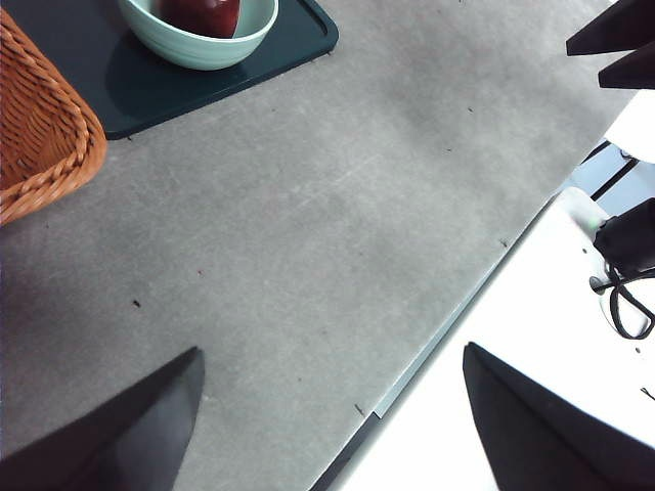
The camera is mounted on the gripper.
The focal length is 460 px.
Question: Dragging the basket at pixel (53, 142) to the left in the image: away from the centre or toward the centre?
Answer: Away from the centre

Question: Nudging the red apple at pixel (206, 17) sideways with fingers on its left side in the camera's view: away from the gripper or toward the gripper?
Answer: Toward the gripper

